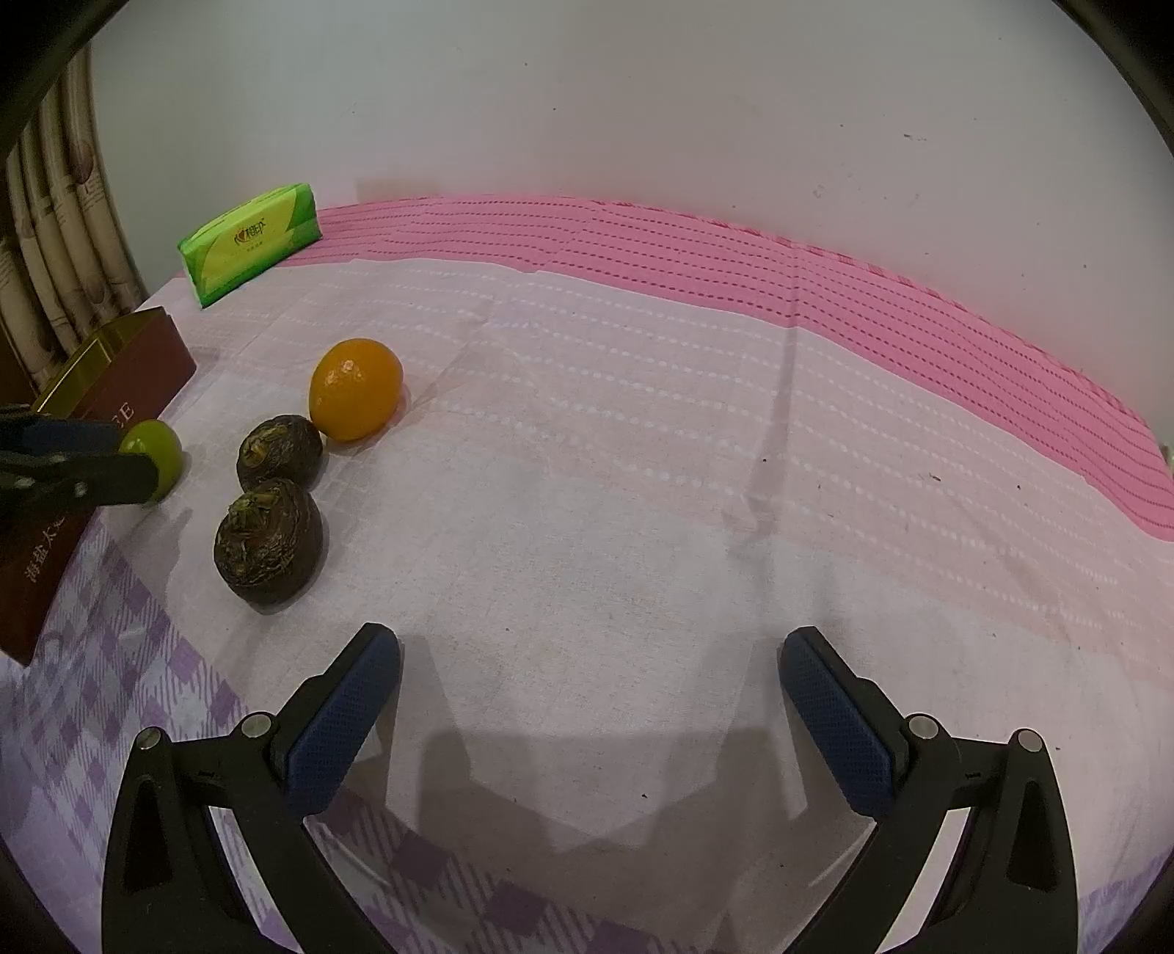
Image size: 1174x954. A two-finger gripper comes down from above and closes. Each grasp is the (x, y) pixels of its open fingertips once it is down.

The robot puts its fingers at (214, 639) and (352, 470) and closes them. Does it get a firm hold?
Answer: Yes

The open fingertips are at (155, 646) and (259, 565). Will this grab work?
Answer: No

